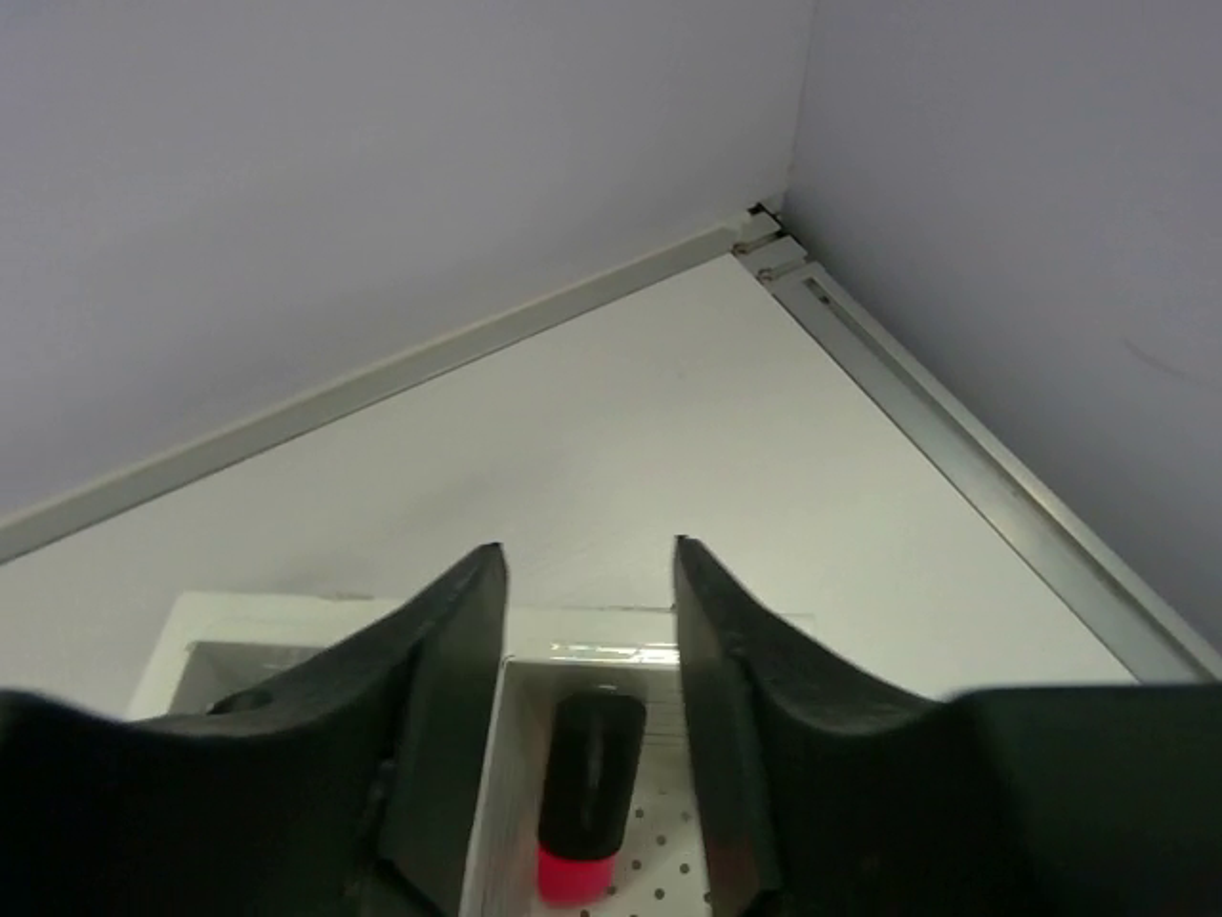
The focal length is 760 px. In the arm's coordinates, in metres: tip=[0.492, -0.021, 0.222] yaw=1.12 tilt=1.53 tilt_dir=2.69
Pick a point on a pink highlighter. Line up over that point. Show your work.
Pink highlighter: at (600, 725)
Going straight down, the gripper lands at: (618, 693)
Error right in the image ≈ -0.005 m
Error up in the image ≈ -0.008 m
Image right, in the arm's axes = (cos(yaw), sin(yaw)) = (cos(1.12), sin(1.12)) = (0.436, 0.900)
Image up, in the arm's axes = (-sin(yaw), cos(yaw)) = (-0.900, 0.436)
Move = error right · image right + error up · image up = -0.005 · (0.436, 0.900) + (-0.008) · (-0.900, 0.436) = (0.005, -0.008) m
Target = tip + move = (0.492, -0.021) + (0.005, -0.008) = (0.497, -0.029) m
Distance to move = √(0.005² + (-0.008)²) = 0.009 m
Lined up before the move (within 0.02 m)? 0.009 < 0.02, so yes
